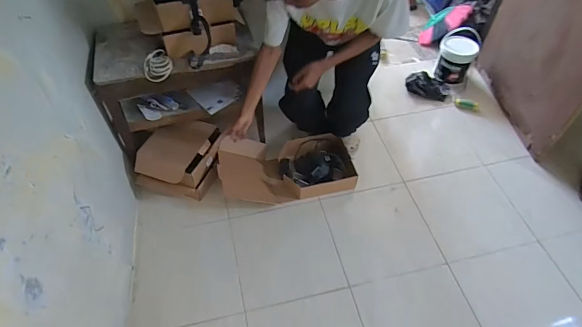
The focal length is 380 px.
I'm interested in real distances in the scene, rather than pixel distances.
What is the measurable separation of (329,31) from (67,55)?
819 mm

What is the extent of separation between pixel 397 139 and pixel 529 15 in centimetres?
73.8

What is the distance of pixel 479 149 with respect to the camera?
170.1 cm

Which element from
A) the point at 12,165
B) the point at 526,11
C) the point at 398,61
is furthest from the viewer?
the point at 398,61

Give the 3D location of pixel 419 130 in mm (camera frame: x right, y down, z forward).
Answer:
(614, -158, 1836)

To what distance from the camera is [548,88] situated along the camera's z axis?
157.9 centimetres

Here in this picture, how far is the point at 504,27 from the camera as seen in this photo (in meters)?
1.796

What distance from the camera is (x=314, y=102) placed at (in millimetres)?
1546

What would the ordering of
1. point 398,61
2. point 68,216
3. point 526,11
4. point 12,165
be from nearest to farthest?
1. point 12,165
2. point 68,216
3. point 526,11
4. point 398,61

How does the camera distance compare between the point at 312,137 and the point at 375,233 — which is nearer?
the point at 375,233

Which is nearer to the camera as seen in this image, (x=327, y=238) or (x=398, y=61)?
(x=327, y=238)

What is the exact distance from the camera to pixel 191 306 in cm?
130.5

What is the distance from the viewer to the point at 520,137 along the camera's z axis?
175.6cm

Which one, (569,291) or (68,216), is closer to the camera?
(68,216)

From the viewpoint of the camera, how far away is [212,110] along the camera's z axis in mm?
1489

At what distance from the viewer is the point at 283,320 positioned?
4.261 ft

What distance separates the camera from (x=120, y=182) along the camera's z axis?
1416 mm

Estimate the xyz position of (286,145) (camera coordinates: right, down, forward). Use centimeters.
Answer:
(-1.8, -7.9, 165.7)

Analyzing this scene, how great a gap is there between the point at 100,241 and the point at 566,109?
5.741 feet

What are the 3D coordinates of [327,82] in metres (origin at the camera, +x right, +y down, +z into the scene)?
(0.138, -0.312, 1.467)

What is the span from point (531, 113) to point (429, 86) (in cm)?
46.9

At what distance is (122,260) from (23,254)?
22.40 inches

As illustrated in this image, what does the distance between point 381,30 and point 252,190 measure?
2.616 feet
